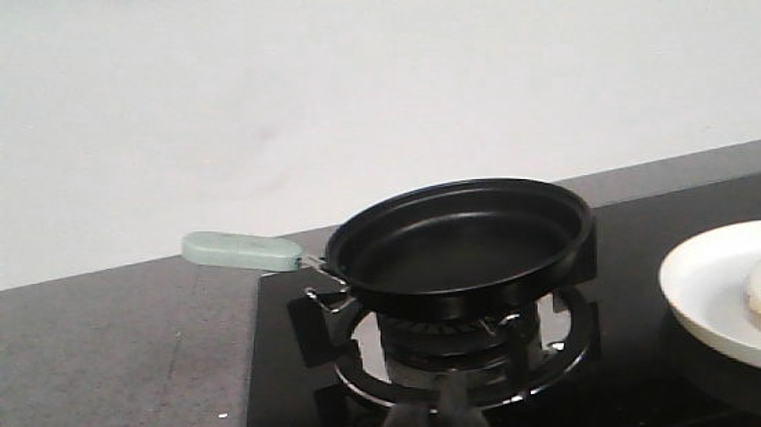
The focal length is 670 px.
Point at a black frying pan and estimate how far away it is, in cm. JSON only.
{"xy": [476, 248], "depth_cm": 45.3}
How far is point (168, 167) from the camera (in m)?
0.640
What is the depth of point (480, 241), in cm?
46.2
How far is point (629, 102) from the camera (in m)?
0.701
